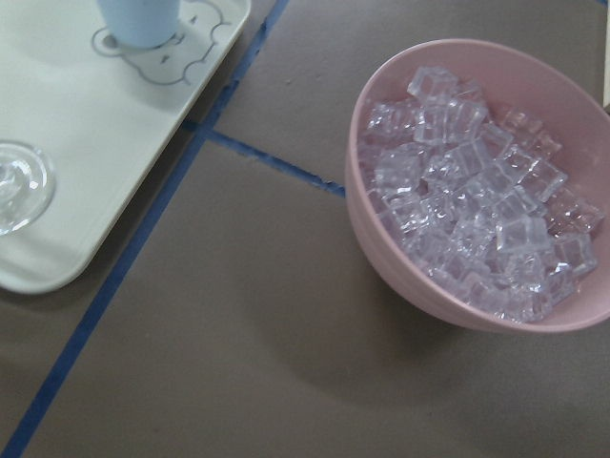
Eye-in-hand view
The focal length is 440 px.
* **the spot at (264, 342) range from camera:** 290 millimeters.
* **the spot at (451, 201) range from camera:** 295 millimeters.
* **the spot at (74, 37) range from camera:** 356 millimeters.
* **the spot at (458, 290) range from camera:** 264 millimeters.
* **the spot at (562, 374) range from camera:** 321 millimeters.
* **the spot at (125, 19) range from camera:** 335 millimeters.
